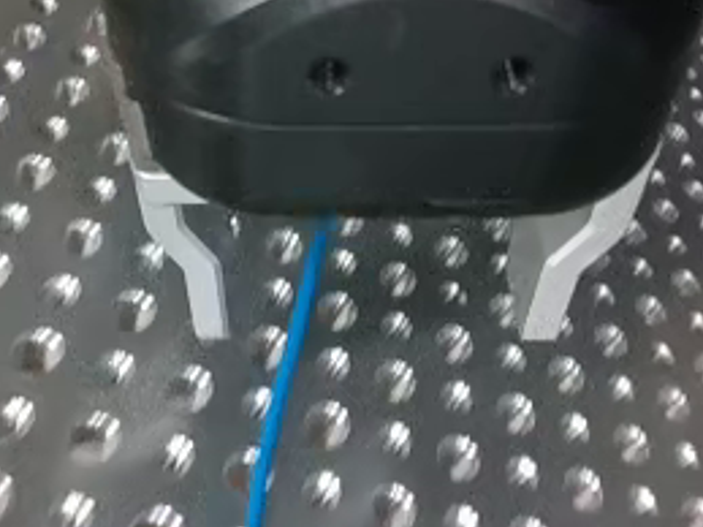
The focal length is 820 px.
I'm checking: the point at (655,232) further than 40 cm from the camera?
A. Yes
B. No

B

